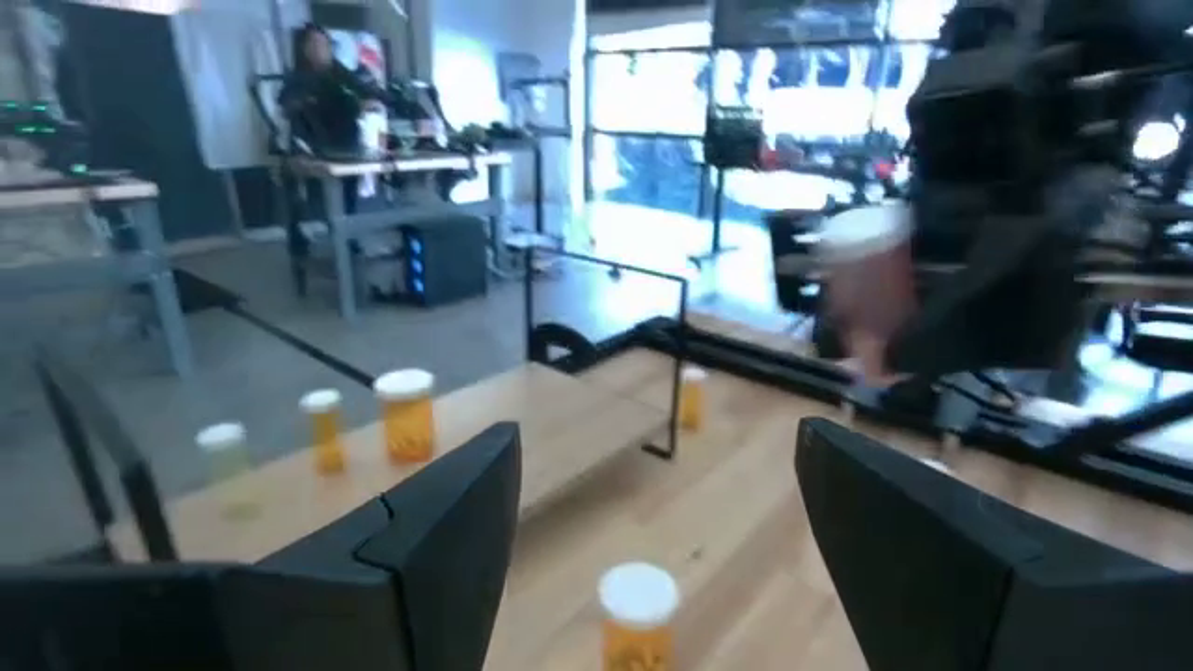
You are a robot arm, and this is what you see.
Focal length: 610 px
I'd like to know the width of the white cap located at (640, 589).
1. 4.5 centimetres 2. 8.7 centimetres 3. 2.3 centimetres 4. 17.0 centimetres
1
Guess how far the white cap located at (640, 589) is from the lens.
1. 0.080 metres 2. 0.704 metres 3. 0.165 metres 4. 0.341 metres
4
